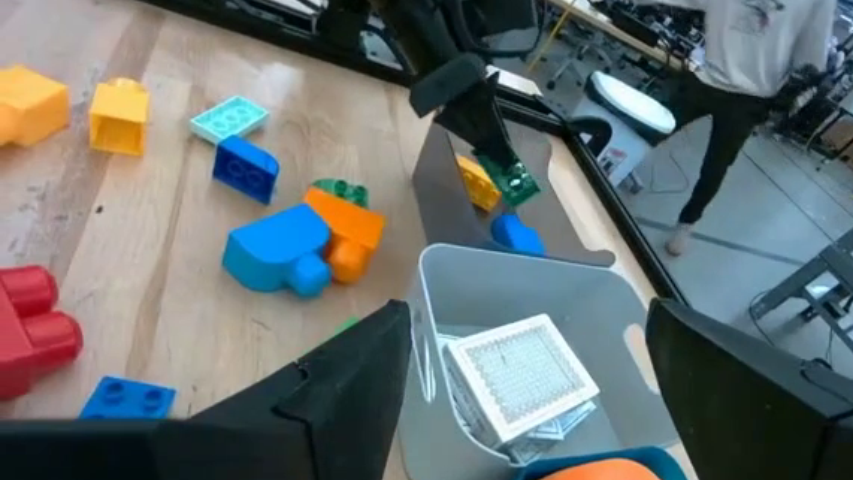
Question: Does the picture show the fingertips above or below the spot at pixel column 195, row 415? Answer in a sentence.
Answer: In the picture, the fingertips are above the spot at pixel column 195, row 415.

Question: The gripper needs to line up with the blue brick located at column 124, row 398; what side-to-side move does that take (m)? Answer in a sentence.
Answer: Measured sideways from the fingers, the position of the blue brick located at column 124, row 398 is 0.177 m left.

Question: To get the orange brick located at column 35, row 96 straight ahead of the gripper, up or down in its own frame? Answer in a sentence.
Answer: To aim directly at the orange brick located at column 35, row 96, the end effector must shift, in its own frame, up.

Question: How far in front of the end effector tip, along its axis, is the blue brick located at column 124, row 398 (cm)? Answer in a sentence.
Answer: Only counting the approach direction, the blue brick located at column 124, row 398 is forward of the fingertip plane by 8.7 cm.

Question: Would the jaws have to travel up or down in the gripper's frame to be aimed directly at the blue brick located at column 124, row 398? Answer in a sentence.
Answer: For pointing at the blue brick located at column 124, row 398, the required vertical shift in the tool frame is down.

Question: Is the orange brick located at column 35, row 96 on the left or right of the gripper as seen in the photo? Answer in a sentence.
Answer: In the photo, the orange brick located at column 35, row 96 is found to the left of the gripper.

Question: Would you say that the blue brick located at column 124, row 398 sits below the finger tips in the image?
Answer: Yes.

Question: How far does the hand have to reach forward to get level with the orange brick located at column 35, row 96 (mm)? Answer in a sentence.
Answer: The orange brick located at column 35, row 96 lies ahead of the gripper tips, along the gripper axis, by 221 mm.

